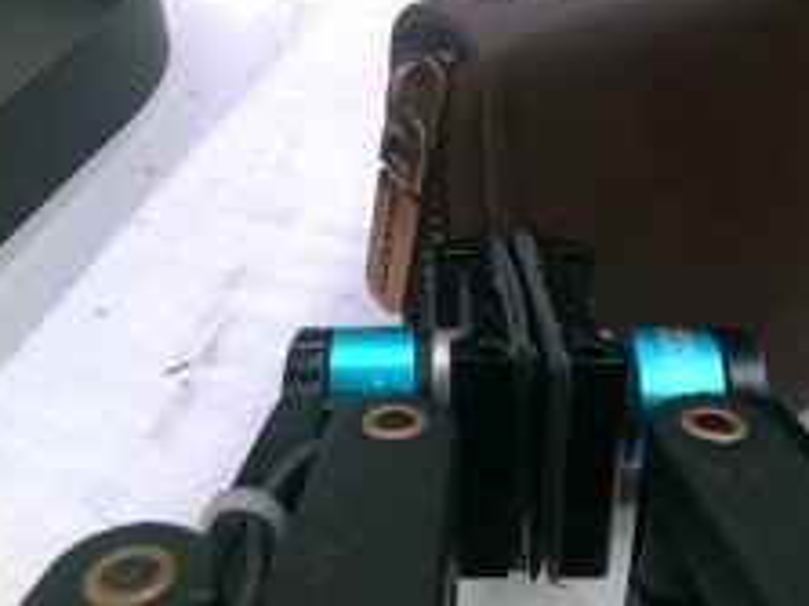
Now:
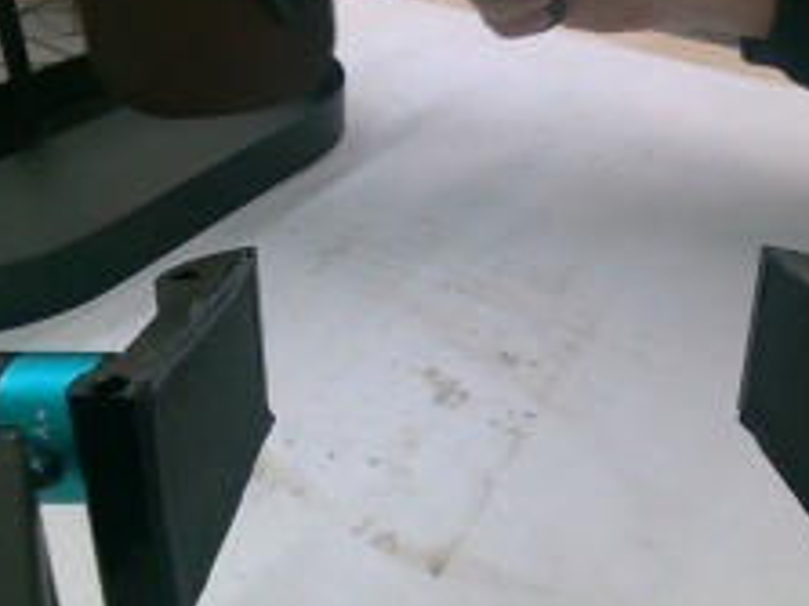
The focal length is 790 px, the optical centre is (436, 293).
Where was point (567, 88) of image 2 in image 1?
out of view
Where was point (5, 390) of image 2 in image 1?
on the gripper
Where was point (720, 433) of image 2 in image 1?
out of view
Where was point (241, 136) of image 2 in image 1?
out of view
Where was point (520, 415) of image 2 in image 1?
out of view
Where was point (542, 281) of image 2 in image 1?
hidden
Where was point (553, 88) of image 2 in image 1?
out of view
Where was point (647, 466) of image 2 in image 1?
out of view
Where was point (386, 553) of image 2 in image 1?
out of view
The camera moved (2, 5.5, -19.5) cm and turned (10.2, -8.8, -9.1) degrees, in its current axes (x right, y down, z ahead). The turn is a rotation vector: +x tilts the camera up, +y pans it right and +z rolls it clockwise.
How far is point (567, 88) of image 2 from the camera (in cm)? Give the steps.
Same point in image 1: out of view, so can't triangulate
Depth ≈ 53.9 cm
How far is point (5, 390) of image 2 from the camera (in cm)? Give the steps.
Same point in image 1: it moves with the camera, so can't triangulate
Depth ≈ 8.0 cm
